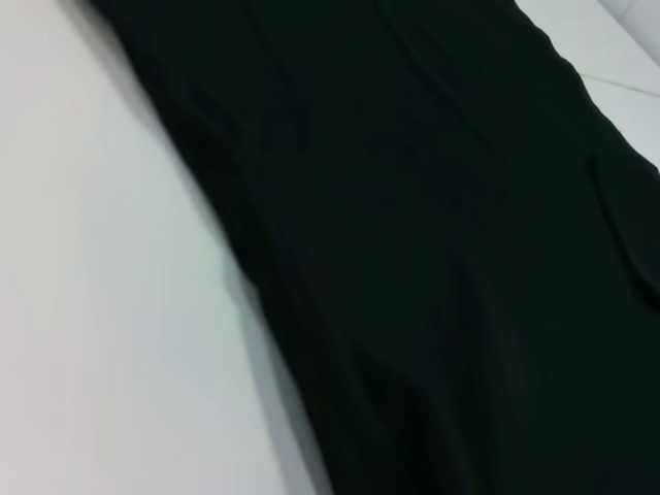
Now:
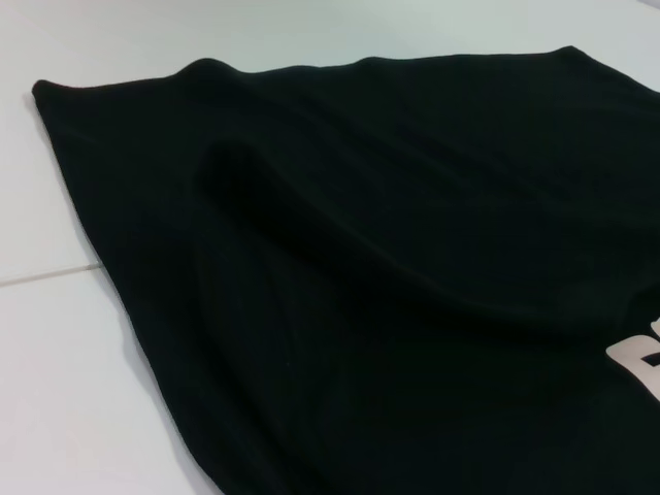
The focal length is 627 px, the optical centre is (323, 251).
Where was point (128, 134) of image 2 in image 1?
out of view
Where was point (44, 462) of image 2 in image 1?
[61, 47]
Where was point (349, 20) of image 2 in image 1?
out of view
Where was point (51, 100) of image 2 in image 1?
out of view
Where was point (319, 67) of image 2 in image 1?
out of view
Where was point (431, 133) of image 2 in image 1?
out of view
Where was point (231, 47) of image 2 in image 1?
out of view
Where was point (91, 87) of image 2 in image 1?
out of view
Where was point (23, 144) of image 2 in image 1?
out of view
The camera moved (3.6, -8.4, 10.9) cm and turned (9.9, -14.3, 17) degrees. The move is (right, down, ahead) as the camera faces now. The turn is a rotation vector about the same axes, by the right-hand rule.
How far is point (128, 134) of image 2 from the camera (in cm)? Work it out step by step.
In image 1: out of view, so can't triangulate
Estimated depth ≈ 39.2 cm
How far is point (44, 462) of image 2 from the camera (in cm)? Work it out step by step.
In image 1: (61, 47)
Lens distortion: small
Corrected for the turn = (61, 47) rotated by (-9.9, 14.3, -17) degrees = (207, 225)
Disparity in y = 225 − 462 = -237 px
Pixels from centre = 225 − 251 = -26 px
Depth = (focal length × move down − pixels from centre × move ahead) / disparity = (627 × (-8.4) − (-26) × 10.9) / (-237) = (-5266.8 − (-283.4)) / (-237) = -4983.4 / (-237) = 21.0 cm
